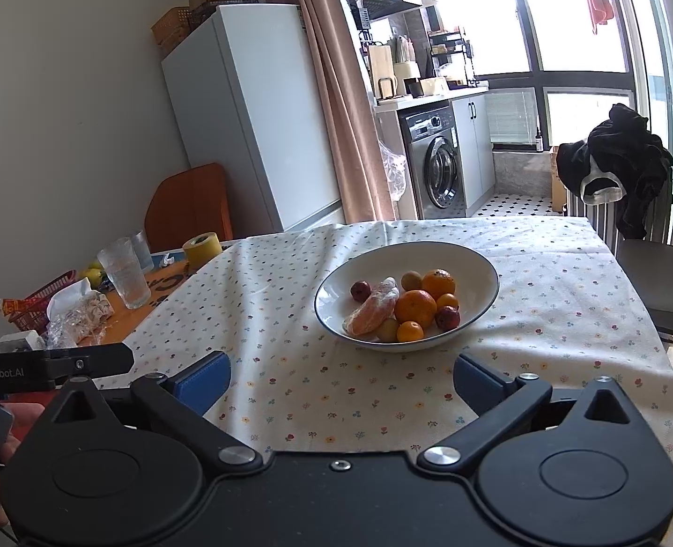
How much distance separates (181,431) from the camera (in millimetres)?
63

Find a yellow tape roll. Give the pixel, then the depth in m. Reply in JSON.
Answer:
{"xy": [201, 250], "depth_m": 0.698}

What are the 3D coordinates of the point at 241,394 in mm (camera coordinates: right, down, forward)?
(-99, 126, 341)

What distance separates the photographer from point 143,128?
50.09 inches

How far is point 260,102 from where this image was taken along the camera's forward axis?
1.088 meters

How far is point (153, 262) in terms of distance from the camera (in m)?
0.834

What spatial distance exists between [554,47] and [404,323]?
9.172 feet

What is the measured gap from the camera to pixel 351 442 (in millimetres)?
267

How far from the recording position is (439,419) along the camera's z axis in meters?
0.263

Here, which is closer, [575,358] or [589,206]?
[575,358]

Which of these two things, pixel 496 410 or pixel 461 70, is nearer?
pixel 496 410

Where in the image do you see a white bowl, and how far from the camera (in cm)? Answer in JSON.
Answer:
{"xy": [470, 262], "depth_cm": 40.6}

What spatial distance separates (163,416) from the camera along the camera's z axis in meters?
0.067

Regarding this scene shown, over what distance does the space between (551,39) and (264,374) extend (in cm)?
291.1

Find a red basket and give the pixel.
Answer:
(37, 306)

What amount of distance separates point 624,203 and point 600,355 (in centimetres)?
101.6

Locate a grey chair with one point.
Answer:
[662, 280]

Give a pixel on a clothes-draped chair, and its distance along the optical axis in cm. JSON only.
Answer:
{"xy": [616, 167], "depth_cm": 84.8}

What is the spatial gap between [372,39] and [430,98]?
0.477m

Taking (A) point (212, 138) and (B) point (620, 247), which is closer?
(B) point (620, 247)

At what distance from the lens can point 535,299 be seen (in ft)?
1.168

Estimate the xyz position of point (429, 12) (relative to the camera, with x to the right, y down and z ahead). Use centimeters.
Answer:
(79.9, -225.1, 231.9)
